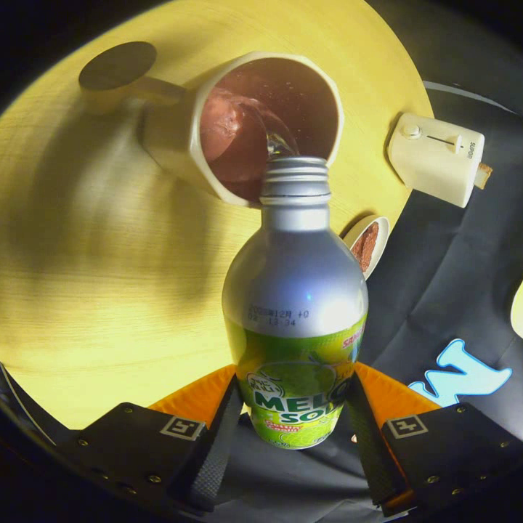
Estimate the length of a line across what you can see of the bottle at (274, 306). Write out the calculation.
Physical span ≈ 5.8 cm
Edges: (224, 316), (366, 288)
Span in the image = √((366 - 224)² + (316 - 288)²) = 145 px
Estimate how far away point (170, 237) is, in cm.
20.3
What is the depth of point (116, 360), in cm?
21.6
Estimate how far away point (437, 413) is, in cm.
6.8
